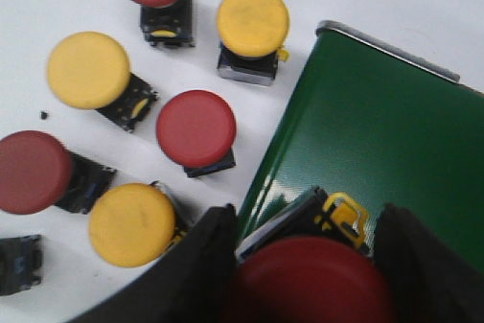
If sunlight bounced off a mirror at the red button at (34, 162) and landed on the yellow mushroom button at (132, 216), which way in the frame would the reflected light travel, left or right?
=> right
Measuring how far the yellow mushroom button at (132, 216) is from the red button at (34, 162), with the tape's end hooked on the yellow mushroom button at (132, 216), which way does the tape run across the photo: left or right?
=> left
